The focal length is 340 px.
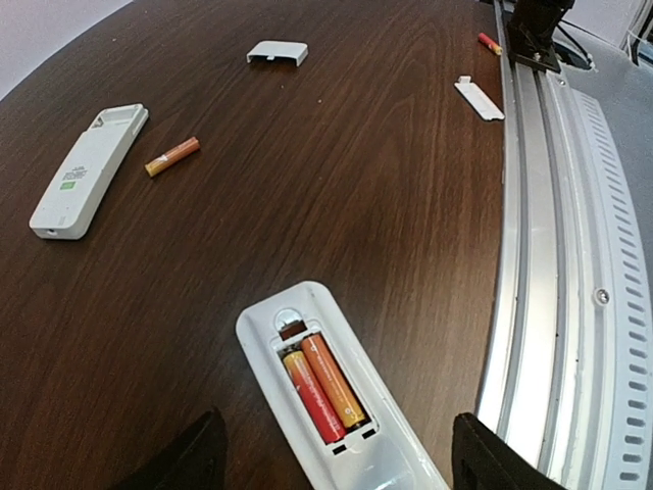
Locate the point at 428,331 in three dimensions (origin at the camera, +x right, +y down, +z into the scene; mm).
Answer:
(47, 39, 169)

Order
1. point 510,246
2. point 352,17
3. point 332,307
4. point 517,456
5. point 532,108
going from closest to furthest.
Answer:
point 517,456, point 332,307, point 510,246, point 532,108, point 352,17

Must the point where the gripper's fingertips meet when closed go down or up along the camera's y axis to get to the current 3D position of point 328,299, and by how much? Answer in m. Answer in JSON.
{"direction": "up", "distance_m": 0.033}

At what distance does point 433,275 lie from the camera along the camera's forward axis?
18.6 cm

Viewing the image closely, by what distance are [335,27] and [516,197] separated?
0.976 ft

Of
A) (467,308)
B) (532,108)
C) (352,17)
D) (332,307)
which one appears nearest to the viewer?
(332,307)

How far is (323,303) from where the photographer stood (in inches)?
6.08

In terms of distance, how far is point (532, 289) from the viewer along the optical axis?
18.0 cm

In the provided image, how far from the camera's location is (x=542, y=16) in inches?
12.19

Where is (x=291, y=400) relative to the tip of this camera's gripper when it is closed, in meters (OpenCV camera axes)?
(-0.020, 0.008, 0.041)

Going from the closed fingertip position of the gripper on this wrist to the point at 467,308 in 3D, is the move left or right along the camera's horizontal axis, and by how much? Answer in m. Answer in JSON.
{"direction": "right", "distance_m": 0.070}

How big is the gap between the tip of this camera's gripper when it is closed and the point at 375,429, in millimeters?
42

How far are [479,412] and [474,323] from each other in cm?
4.8

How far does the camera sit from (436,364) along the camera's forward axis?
160 millimetres

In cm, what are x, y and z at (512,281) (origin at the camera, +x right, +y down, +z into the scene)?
(10.4, 1.5, 18.3)

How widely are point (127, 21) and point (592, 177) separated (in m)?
0.690

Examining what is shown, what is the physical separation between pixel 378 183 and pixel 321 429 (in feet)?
0.500

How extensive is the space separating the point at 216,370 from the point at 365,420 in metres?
0.077

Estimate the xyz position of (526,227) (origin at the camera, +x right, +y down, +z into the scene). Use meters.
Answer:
(0.127, -0.019, 0.203)

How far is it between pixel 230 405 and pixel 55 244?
0.179m

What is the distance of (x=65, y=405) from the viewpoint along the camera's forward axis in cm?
14.0

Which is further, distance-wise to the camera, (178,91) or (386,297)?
(178,91)

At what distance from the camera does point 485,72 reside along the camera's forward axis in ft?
1.001

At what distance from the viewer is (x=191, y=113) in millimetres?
260

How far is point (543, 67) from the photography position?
1.044 ft

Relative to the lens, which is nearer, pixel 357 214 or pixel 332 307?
pixel 332 307

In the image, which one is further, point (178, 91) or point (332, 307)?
point (178, 91)
